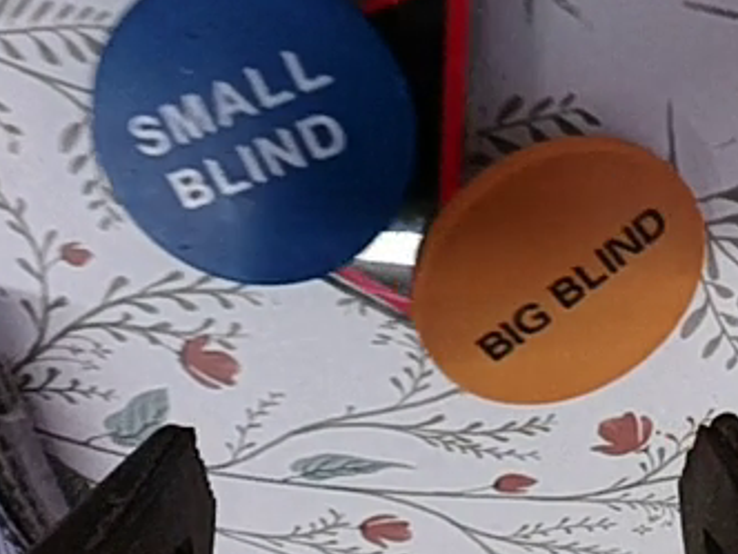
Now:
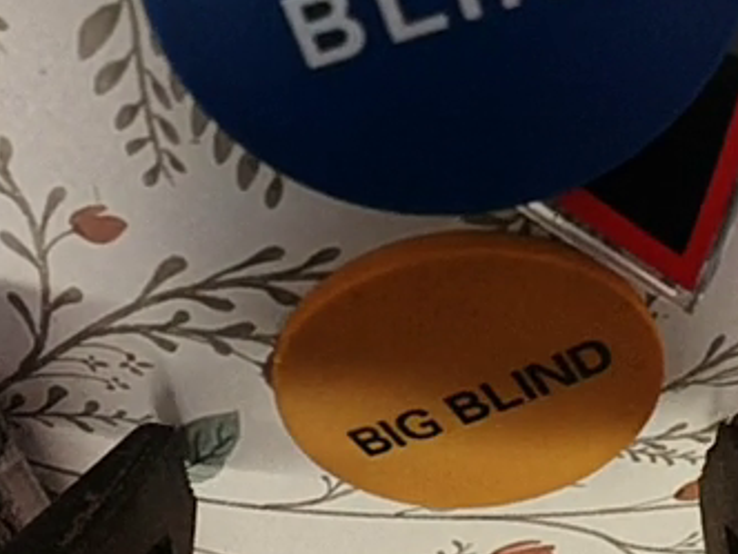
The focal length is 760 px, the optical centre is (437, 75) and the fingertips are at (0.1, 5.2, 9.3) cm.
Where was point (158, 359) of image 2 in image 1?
[115, 347]
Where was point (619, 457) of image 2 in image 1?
[434, 445]
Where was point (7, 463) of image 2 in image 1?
[15, 417]
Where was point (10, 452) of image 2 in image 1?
[17, 411]
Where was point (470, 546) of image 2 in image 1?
[343, 515]
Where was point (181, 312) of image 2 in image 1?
[126, 313]
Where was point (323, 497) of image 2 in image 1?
[230, 461]
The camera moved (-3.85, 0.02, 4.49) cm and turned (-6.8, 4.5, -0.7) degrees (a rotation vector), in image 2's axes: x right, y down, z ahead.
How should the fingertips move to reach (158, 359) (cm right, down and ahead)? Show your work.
Same point in image 1: (115, 347)
Lens distortion: too large to triangulate
Depth ~ 8.8 cm
Right of the camera ~ -3.6 cm
Down from the camera ~ 3.6 cm
From the fingertips = (right, down, depth) - fingertips = (-3.6, 3.6, 8.8) - (0.1, 5.2, 9.3) = (-3.7, -1.6, -0.5) cm
Would the fingertips close on that exact spot? maybe
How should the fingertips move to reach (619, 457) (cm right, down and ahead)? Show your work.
Same point in image 1: (434, 445)
Lens distortion: too large to triangulate
Depth ~ 9.8 cm
Right of the camera ~ 2.6 cm
Down from the camera ~ 5.5 cm
From the fingertips = (right, down, depth) - fingertips = (2.6, 5.5, 9.8) - (0.1, 5.2, 9.3) = (2.5, 0.3, 0.5) cm
Would the fingertips close on that exact spot? maybe
